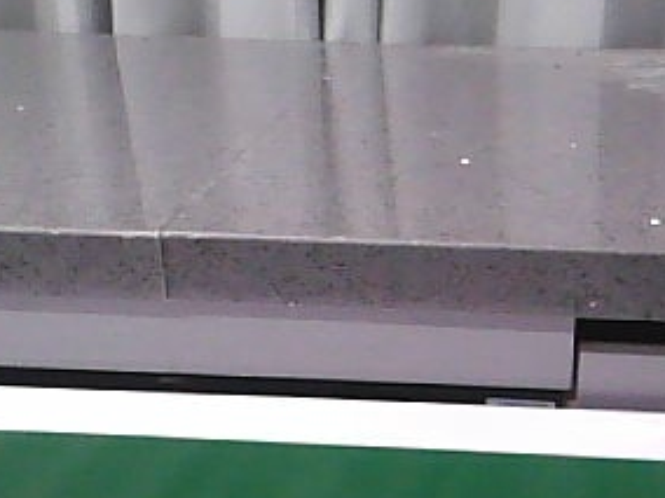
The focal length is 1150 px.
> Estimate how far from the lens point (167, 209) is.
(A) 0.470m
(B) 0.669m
(B)
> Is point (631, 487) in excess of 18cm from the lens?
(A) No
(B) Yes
(B)
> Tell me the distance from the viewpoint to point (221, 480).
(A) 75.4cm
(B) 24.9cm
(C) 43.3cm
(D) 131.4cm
(C)
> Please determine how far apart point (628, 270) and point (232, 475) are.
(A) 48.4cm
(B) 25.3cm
(B)
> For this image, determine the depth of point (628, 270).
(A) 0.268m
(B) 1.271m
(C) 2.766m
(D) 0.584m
(D)
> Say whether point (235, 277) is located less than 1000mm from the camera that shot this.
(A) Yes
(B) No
(A)
